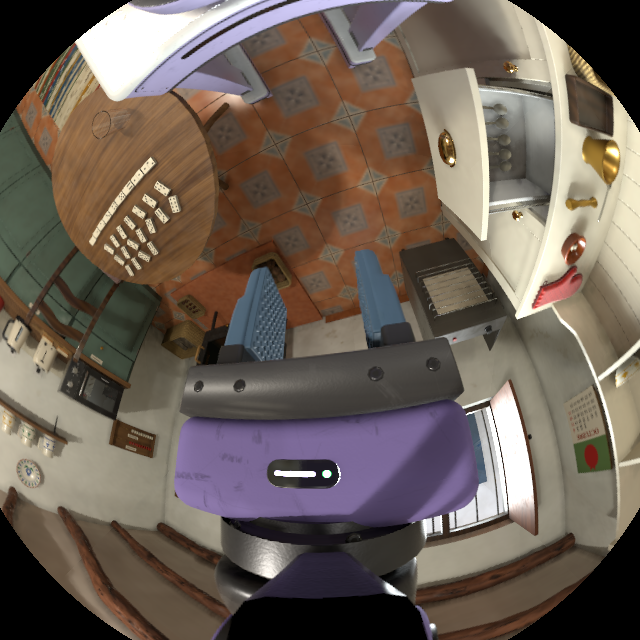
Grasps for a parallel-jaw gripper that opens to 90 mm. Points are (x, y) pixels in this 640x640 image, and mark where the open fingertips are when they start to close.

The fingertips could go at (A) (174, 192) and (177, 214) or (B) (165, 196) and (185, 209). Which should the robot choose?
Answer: A

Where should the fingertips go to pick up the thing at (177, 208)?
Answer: [[167, 210], [183, 195]]

